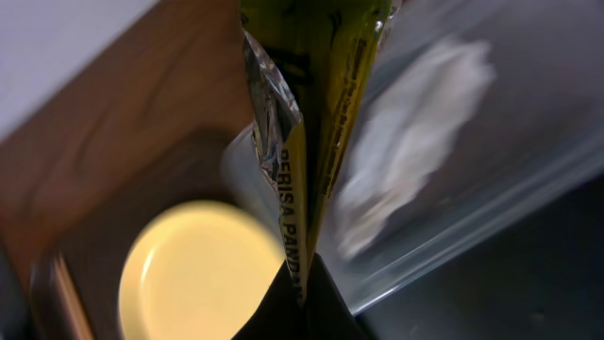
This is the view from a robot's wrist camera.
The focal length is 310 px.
- the surface at [479, 283] z distance from camera: 249 mm
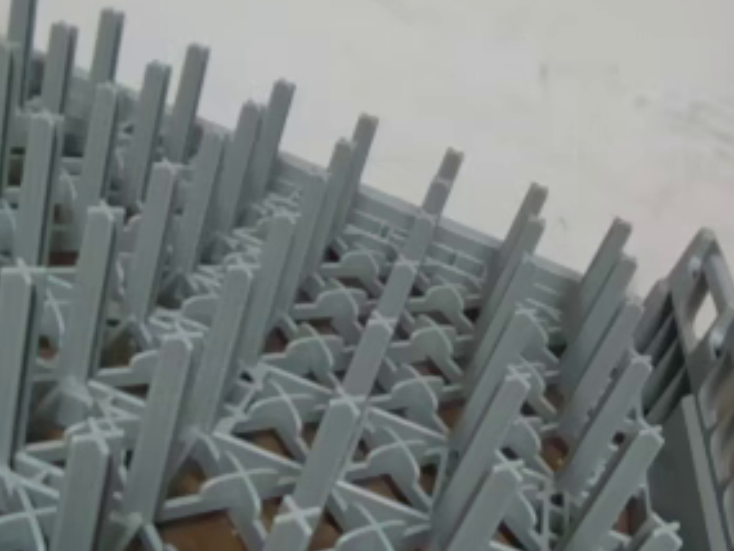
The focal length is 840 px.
- the surface at [663, 6] z distance from camera: 536 mm
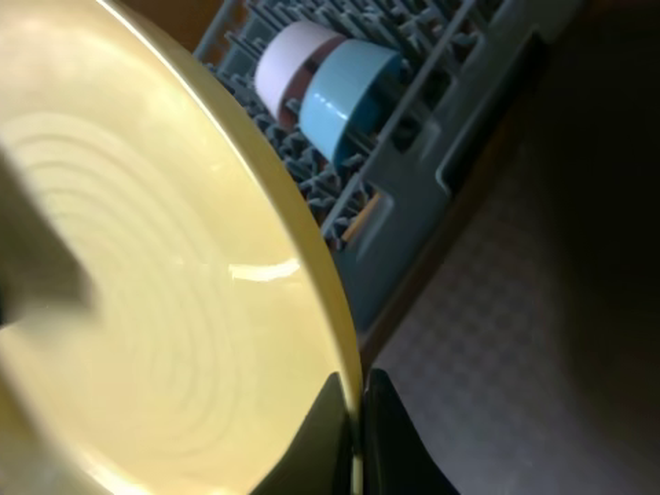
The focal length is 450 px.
- the surface at [530, 230] z distance from camera: 330 mm
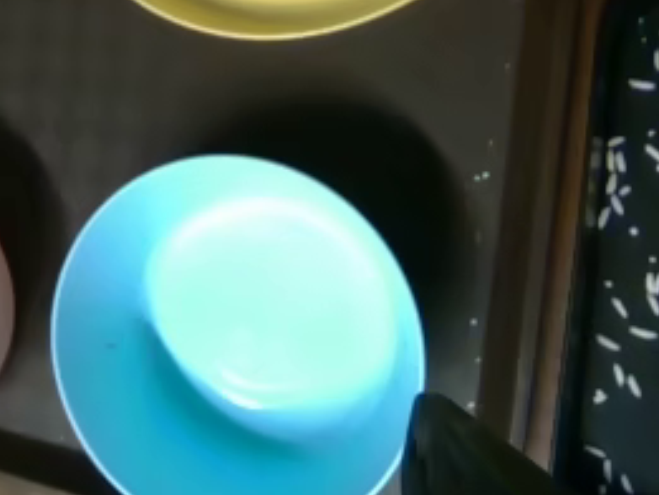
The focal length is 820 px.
- the surface at [243, 417] z distance from camera: 300 mm
